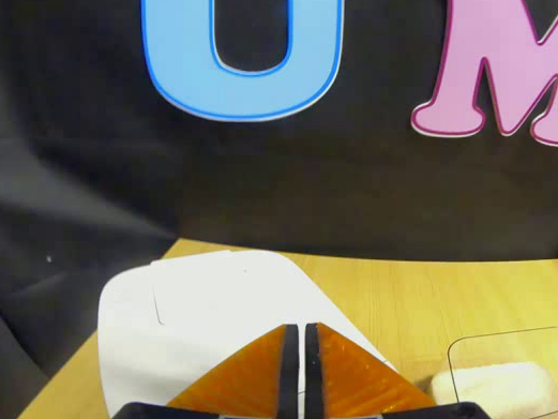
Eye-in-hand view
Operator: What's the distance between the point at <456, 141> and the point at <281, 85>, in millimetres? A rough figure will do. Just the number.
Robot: 286
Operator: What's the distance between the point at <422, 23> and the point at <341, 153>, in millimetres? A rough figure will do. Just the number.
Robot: 253
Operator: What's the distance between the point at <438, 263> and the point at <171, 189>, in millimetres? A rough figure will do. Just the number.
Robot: 566
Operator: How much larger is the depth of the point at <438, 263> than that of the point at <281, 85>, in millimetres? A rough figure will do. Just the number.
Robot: 228
